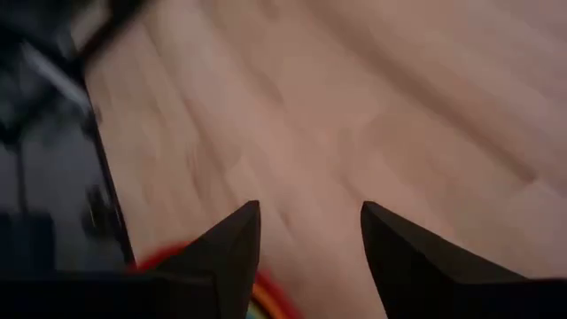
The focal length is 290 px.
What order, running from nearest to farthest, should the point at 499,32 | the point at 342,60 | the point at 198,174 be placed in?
1. the point at 499,32
2. the point at 342,60
3. the point at 198,174

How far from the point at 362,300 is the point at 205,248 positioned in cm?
28.0

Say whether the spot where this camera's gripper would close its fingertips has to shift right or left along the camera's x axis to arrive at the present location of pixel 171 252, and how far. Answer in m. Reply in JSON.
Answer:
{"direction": "left", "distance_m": 0.136}

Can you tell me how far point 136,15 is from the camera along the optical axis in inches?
24.75

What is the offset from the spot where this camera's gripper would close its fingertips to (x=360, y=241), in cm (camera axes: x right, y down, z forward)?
(7.2, 7.0, 20.4)

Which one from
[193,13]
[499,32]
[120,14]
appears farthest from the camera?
[120,14]

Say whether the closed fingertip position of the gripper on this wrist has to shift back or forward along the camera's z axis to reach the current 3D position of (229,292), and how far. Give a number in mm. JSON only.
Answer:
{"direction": "back", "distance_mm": 47}

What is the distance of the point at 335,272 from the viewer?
0.316 metres

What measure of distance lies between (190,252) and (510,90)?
34.5 cm

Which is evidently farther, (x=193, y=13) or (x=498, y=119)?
(x=193, y=13)

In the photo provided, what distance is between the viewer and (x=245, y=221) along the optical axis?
0.084m

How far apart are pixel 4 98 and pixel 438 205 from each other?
97.5 centimetres

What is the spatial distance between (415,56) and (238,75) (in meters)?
0.255

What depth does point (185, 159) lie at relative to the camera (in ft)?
1.501

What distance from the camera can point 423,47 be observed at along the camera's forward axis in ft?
1.100

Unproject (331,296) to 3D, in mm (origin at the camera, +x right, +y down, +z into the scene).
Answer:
(51, 148, 311)

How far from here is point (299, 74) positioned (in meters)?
0.403

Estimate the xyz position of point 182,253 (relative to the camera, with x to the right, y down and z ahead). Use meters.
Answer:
(-0.023, 0.021, 0.065)

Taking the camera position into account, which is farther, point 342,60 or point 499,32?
point 342,60

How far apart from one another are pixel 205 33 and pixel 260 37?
125 mm

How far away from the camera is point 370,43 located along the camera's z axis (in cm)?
36.7

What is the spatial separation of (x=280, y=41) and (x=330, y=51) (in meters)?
0.089

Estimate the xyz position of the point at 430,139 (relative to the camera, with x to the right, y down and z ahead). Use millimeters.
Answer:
(156, -23, 307)

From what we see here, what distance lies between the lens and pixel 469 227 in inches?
10.74

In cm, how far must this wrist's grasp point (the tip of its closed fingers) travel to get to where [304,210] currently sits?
24.5

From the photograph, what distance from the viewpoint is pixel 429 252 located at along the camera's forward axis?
6.5cm

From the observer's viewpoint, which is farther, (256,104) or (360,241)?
(256,104)
